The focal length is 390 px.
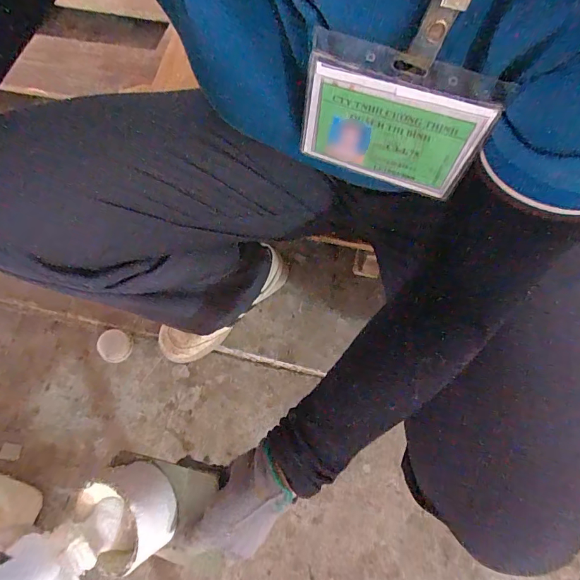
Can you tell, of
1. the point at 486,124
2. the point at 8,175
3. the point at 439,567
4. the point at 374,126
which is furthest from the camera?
the point at 439,567

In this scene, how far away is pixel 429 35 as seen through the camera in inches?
6.66

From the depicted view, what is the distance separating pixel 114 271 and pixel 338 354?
0.387 metres

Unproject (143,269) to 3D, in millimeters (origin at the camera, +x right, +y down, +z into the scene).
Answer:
(-129, -18, 344)

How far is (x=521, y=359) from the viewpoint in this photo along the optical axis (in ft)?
1.076

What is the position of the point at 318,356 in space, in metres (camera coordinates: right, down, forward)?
(0.045, 0.104, 0.617)

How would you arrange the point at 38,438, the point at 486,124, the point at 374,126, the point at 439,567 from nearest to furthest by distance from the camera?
the point at 486,124, the point at 374,126, the point at 439,567, the point at 38,438

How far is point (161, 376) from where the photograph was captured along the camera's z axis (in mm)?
608

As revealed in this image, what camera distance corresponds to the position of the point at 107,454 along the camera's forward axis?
0.570 meters

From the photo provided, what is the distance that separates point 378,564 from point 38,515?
0.463 m

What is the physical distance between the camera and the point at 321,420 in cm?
32.0

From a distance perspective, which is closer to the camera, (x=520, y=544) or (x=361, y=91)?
(x=361, y=91)

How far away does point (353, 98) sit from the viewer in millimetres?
210

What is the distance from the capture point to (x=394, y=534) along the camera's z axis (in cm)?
52.1

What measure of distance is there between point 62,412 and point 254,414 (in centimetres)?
29.2

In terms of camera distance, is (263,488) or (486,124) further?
(263,488)

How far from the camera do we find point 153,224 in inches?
13.21

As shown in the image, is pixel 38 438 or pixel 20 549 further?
pixel 38 438

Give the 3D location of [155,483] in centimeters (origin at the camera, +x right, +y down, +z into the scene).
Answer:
(-12.3, 17.6, 35.7)

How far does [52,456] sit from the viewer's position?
574mm

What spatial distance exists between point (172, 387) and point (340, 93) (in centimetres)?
51.4

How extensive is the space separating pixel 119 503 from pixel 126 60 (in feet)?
2.428
